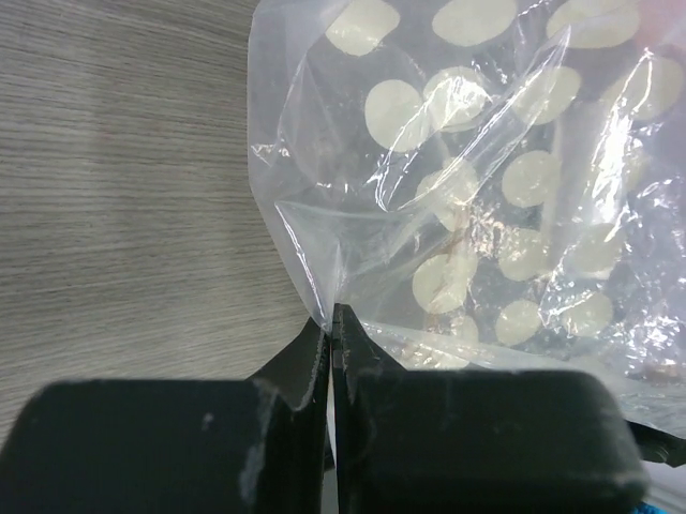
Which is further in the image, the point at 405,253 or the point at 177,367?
the point at 405,253

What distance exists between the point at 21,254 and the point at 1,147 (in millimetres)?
42

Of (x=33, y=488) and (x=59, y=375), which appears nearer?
(x=33, y=488)

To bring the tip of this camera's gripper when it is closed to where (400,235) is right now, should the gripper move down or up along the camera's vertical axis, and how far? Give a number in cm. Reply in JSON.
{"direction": "up", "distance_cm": 3.2}

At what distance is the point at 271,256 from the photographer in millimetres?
245

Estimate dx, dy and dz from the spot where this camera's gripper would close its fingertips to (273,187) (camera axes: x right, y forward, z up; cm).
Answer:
(-3.5, 8.2, 5.7)

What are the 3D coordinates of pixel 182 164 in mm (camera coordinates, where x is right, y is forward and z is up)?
(-80, 207, 47)

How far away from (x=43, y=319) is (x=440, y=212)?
20.4 centimetres

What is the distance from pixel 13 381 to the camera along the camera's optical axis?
0.17 metres

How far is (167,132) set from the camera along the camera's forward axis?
0.20 metres

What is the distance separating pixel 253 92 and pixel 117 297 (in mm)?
125

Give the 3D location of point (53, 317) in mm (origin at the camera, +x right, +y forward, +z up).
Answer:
(-125, 178, -25)

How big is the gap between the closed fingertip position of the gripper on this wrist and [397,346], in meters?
0.10

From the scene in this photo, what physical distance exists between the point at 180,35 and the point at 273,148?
0.224 feet

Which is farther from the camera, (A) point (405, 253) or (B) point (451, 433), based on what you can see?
(A) point (405, 253)

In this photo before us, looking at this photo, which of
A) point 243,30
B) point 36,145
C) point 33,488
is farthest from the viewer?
point 243,30

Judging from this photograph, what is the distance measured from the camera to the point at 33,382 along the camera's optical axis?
0.18m

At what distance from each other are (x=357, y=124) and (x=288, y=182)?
5.1 centimetres

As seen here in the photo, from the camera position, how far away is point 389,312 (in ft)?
0.80

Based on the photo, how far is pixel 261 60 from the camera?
0.23 metres

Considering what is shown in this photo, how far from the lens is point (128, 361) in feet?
0.66

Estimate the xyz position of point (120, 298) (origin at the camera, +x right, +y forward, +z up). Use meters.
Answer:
(-0.104, 0.195, -0.018)

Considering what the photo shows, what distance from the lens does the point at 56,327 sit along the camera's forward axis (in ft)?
0.59

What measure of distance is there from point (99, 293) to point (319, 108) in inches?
5.73

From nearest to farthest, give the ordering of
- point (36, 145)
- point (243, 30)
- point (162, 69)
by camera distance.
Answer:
point (36, 145)
point (162, 69)
point (243, 30)

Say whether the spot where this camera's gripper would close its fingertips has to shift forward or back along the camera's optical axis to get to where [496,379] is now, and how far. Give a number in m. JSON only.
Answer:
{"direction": "back", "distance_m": 0.115}

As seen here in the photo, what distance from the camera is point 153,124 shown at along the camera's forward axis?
0.644 feet
